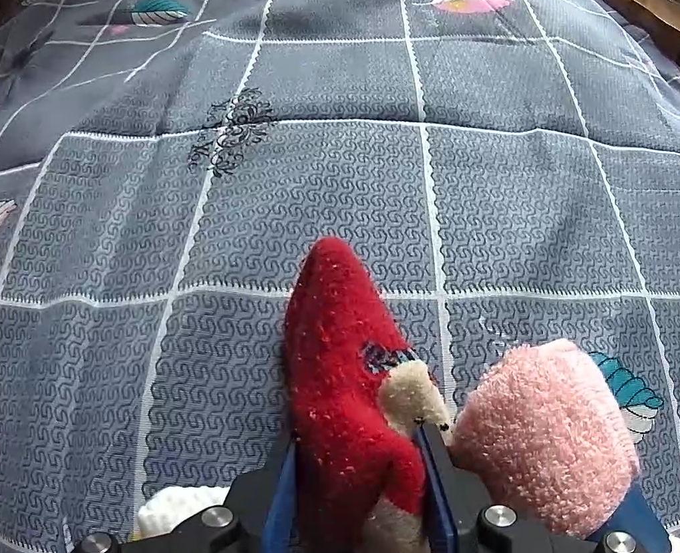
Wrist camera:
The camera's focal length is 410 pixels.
Of pixel (525,109) and pixel (184,20), the shallower in depth is pixel (525,109).
Along the camera's viewing axis, pixel (138,297) is 0.155 metres out.
Checking pixel (208,13) against pixel (177,356), the farther from the camera turns out to be pixel (208,13).
The distance from the camera to pixel (439,8) is 0.271 metres.
The z-distance from the camera to pixel (329,274) is 0.118 metres.
The Euclidean distance from pixel (329,274) to pixel (525,109) measures 0.185 metres.
